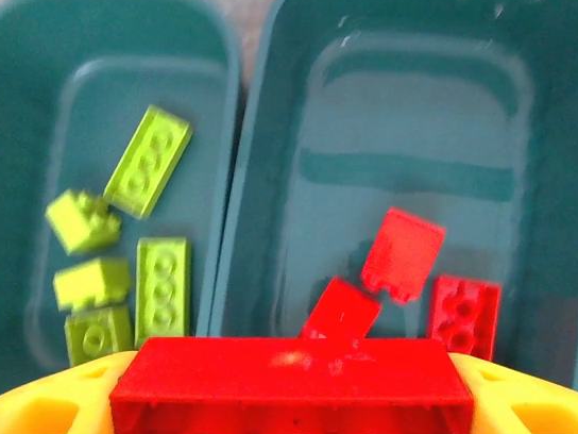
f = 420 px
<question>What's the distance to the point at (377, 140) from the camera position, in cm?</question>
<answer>25.5 cm.</answer>
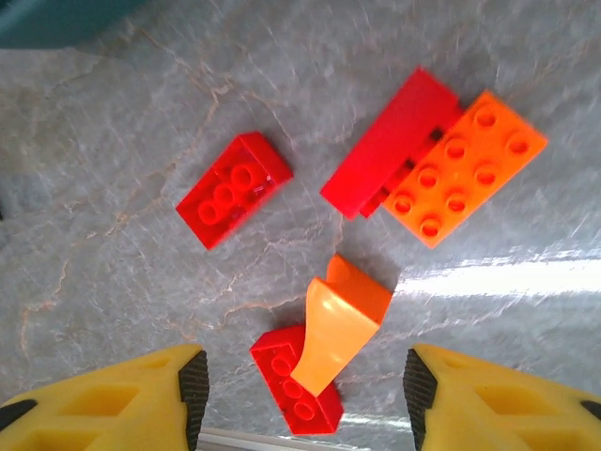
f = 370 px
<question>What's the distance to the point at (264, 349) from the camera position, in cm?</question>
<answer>21.8 cm.</answer>
